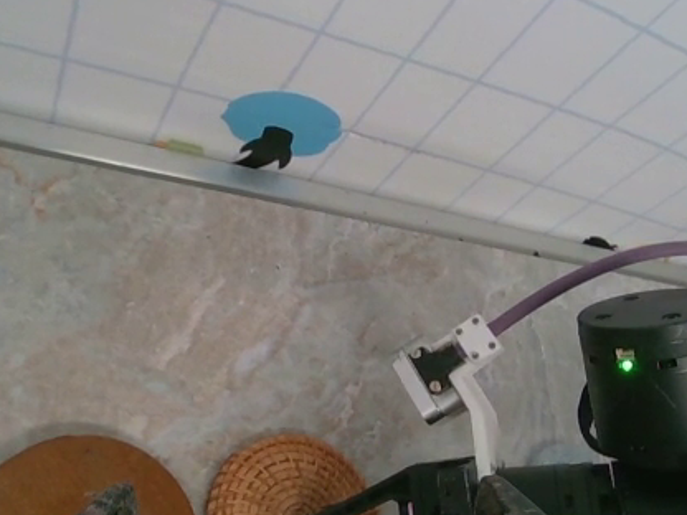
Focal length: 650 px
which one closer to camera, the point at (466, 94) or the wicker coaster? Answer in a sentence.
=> The wicker coaster sits closer.
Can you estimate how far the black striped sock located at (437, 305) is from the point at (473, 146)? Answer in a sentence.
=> The camera can't see the black striped sock from here.
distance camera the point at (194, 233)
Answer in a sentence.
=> It's roughly 41.7 centimetres from the lens.
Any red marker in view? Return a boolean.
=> False
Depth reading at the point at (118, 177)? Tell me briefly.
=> Depth: 40.9 centimetres.
